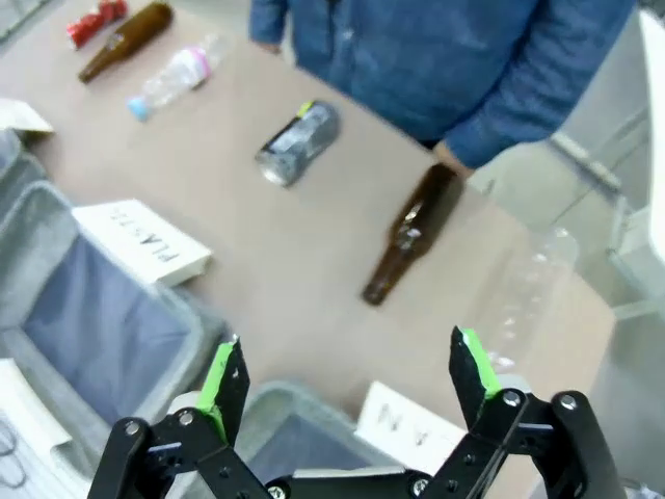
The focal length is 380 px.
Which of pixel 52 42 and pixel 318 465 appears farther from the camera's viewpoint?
pixel 52 42

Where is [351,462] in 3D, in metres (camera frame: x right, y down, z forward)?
(0.021, 0.227, 0.377)

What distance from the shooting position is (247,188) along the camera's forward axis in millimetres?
460

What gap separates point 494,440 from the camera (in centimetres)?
7.9

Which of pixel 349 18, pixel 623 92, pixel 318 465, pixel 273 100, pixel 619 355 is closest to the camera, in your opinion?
pixel 318 465

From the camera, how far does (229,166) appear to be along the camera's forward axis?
0.47m

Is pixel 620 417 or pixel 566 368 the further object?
pixel 620 417

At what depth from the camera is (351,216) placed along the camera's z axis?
18.22 inches

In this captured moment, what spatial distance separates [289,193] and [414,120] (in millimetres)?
240

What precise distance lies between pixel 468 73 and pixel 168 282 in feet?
1.38

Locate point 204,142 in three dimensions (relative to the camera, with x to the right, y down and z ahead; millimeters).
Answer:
(-171, -150, 472)

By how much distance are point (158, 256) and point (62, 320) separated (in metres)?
0.19

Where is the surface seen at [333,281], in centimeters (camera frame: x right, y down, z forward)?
(0.1, 2.9, 43.8)

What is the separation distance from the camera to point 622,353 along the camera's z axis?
136.0 cm

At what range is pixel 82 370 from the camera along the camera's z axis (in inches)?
14.58

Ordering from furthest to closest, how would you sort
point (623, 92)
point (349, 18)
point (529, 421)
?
1. point (623, 92)
2. point (349, 18)
3. point (529, 421)

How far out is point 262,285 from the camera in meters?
0.43

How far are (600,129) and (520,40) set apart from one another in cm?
157.1

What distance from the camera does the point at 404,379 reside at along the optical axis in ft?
1.35

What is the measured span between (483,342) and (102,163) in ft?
1.83

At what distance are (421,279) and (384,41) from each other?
0.992ft

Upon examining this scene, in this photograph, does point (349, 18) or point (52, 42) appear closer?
point (349, 18)

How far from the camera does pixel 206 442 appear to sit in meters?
0.09
